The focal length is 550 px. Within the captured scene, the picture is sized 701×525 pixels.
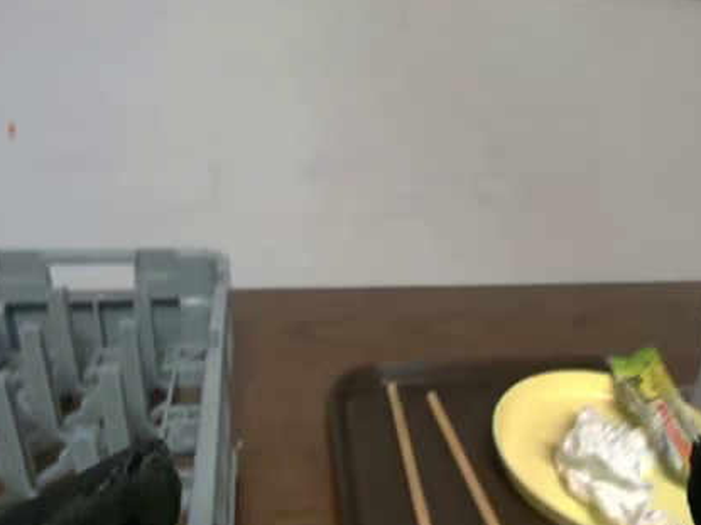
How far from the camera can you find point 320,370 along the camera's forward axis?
489mm

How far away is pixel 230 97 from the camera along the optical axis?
55.9 centimetres

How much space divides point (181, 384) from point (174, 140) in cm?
24.9

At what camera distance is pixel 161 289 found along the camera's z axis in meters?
0.47

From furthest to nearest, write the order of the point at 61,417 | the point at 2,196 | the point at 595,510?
the point at 2,196
the point at 61,417
the point at 595,510

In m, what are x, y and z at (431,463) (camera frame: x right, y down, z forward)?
(0.057, 0.141, 0.377)

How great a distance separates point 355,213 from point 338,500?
1.119 ft

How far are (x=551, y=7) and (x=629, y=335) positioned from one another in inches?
14.17

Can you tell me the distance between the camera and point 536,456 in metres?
0.38

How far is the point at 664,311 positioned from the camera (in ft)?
2.04

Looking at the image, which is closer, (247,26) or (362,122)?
(247,26)

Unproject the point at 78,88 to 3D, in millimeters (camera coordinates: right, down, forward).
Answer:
(-247, -160, 544)

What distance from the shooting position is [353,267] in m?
0.64

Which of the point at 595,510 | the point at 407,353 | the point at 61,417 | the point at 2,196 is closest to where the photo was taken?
the point at 595,510

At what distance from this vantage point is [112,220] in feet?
1.95

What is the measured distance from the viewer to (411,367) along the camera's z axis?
47.2cm

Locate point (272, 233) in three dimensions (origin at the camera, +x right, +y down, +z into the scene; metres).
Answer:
(-0.082, -0.031, 0.618)

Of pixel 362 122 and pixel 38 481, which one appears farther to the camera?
pixel 362 122

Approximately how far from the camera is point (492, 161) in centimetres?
61.2

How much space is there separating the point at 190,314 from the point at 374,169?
0.809ft

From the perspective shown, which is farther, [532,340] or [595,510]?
[532,340]

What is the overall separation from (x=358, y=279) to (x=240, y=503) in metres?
0.34

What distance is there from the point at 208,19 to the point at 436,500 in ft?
1.51
